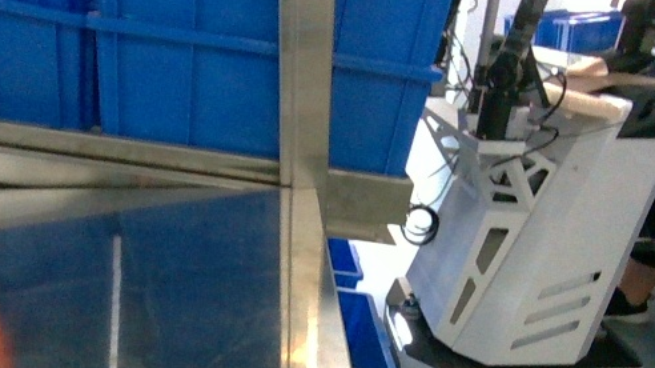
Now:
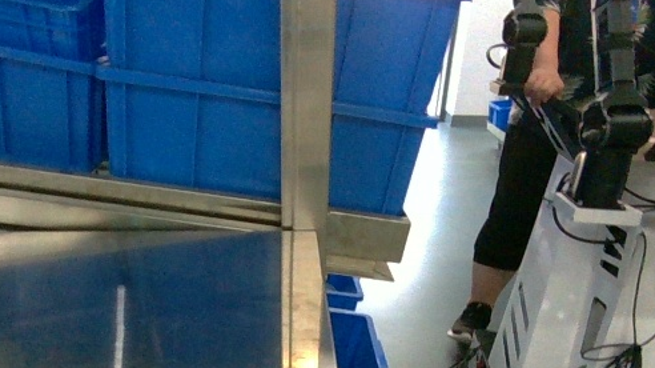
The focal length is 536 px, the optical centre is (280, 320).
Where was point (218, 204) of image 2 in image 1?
[215, 162]
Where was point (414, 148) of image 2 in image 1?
[418, 104]
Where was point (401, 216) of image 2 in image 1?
[404, 177]
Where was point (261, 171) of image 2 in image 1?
[259, 128]
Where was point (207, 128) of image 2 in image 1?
[202, 82]
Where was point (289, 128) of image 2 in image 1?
[288, 76]
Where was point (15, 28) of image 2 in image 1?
out of view
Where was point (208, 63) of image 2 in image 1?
[203, 11]
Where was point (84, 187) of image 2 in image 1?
[75, 144]
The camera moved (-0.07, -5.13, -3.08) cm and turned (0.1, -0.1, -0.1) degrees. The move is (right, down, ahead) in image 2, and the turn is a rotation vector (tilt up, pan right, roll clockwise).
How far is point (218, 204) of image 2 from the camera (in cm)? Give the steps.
In image 1: (215, 162)
Lens distortion: small
With the camera's turn undone = (215, 162) rotated by (-0.1, 0.1, 0.1) degrees = (216, 163)
Disparity in y = 163 − 204 = -41 px
Pixels from centre = 163 − 320 = -157 px
Depth = (focal length × move down − pixels from centre × move ahead) ÷ disparity = (536 × (-5.13) − (-157) × (-3.08)) ÷ (-41) = (-2749.68 − 483.56) ÷ (-41) = -3233.24 ÷ (-41) = 78.9 cm
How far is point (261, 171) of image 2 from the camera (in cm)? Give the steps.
In image 1: (259, 128)
Lens distortion: small
With the camera's turn undone = (259, 128) rotated by (-0.1, 0.1, 0.1) degrees = (260, 129)
Disparity in y = 129 − 171 = -42 px
Pixels from centre = 129 − 320 = -191 px
Depth = (focal length × move down − pixels from centre × move ahead) ÷ disparity = (536 × (-5.13) − (-191) × (-3.08)) ÷ (-42) = (-2749.68 − 588.28) ÷ (-42) = -3337.96 ÷ (-42) = 79.5 cm
